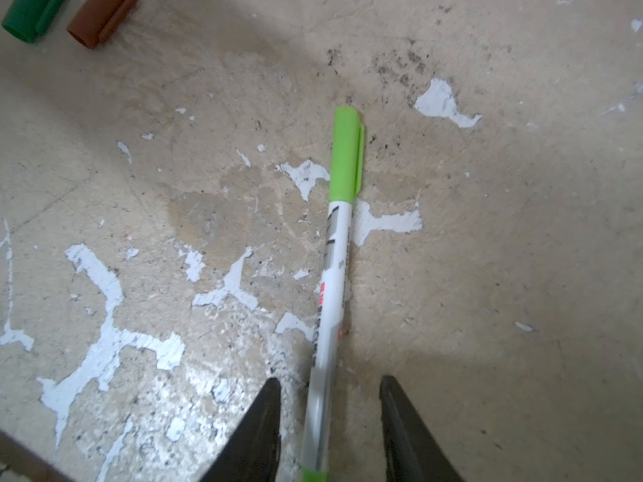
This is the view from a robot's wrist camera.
- Depth reading at point column 159, row 422 in millimetres? Format: JSON
- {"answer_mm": 110}
- Check if the light green pen at column 327, row 292 is closer to camera than point column 451, row 57. Format: JSON
- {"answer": true}
- What's the camera depth reading for point column 115, row 152 in millimetres? Format: JSON
- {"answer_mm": 134}
- Tell me the distance between the camera and point column 360, row 362. Use millimetres. Format: JSON
- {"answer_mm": 110}
- What's the distance to point column 420, row 109 from the camera position in millimetres? Format: JSON
- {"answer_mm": 130}
- What's the distance from my viewpoint to point column 418, row 140 in millimetres? Format: JSON
- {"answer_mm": 127}
- Compute the depth of point column 254, row 72 in camera coordinates. Use millimetres. Format: JSON
- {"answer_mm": 139}
